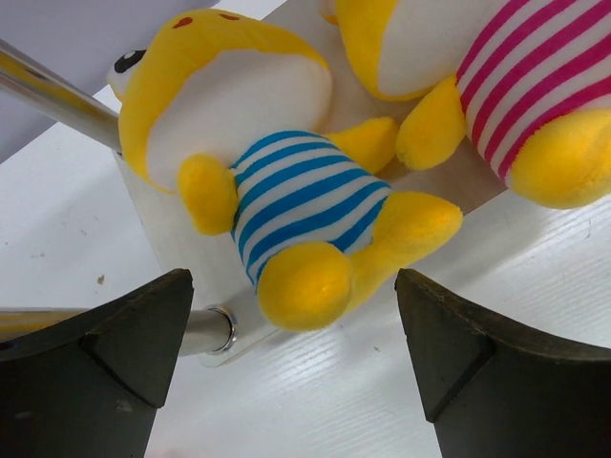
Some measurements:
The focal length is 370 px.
Estimate the camera's range to the surface at (278,402). In cm, please. Answer in a sentence.

The estimated depth of the surface at (278,402) from the camera is 28.1cm.

how far apart the surface at (575,259) and the surface at (279,348)
In cm, please. Answer in a sentence.

The distance of the surface at (575,259) from the surface at (279,348) is about 21.5cm.

how far away is the surface at (499,128) from the camera in this shot
In cm, please. Answer in a sentence.

The camera is separated from the surface at (499,128) by 15.6cm.

depth from camera for the surface at (279,348)
In cm, please. Answer in a sentence.

The depth of the surface at (279,348) is 28.9cm.

What distance separates the surface at (396,97) from the camera? In cm, please. Answer in a sentence.

The surface at (396,97) has a depth from the camera of 19.4cm.

